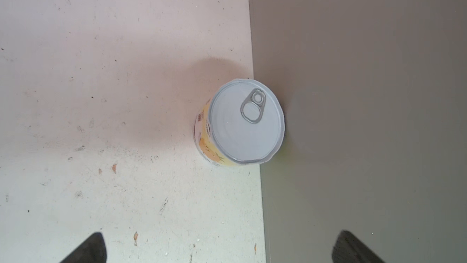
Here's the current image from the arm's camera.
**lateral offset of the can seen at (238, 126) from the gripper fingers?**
20 mm right

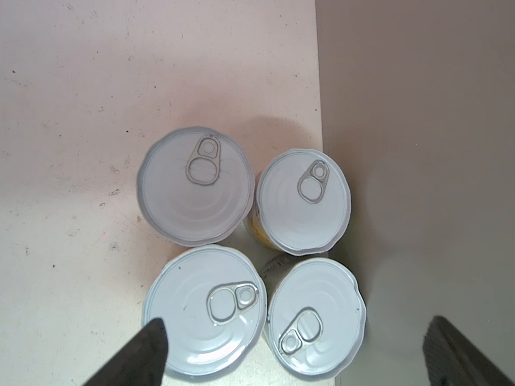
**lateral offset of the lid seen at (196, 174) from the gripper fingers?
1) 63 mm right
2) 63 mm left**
2)

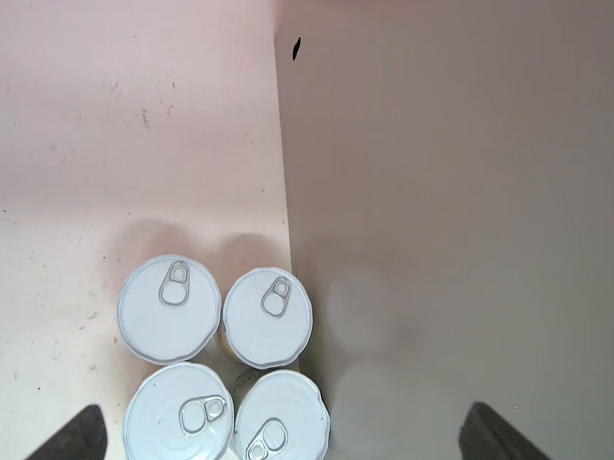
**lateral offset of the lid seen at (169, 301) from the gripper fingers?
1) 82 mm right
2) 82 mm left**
2)

